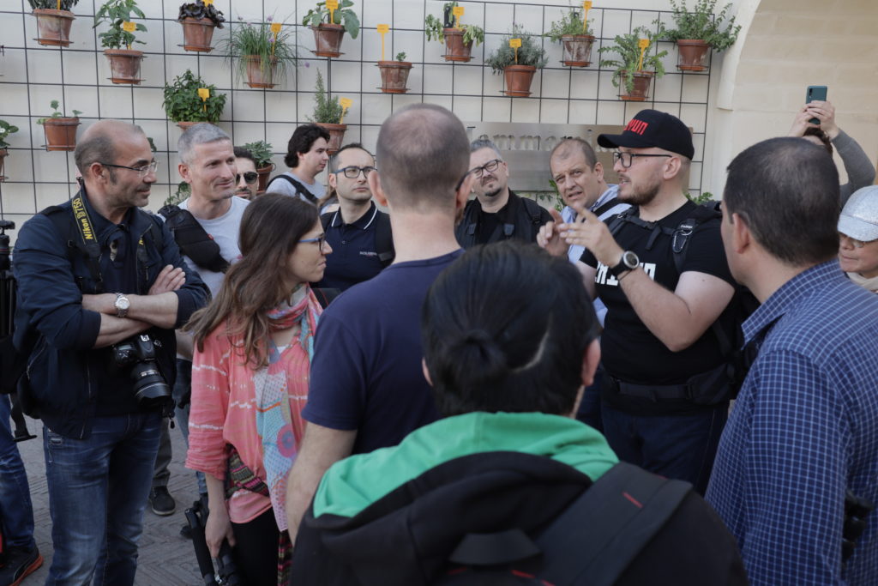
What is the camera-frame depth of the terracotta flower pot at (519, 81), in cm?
663.3
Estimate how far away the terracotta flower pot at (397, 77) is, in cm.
649.6
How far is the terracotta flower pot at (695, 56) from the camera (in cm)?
668.4
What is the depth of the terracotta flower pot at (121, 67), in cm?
617.6
